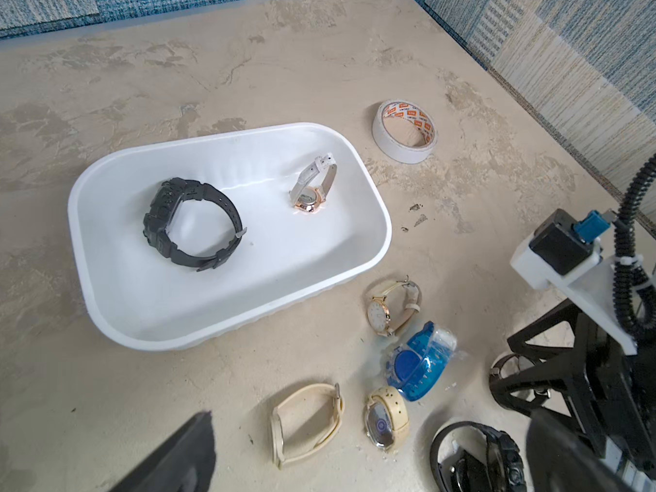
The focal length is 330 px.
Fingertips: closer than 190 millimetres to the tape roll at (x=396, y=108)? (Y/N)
N.
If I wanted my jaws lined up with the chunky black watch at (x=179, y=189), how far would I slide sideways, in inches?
7 inches to the left.
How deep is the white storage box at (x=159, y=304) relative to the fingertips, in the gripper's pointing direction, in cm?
16 centimetres.
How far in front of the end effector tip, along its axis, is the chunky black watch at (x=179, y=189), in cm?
21 centimetres.
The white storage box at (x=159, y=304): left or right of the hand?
Left.
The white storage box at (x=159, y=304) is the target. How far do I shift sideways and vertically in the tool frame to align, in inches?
7 inches to the left, then 3 inches down.
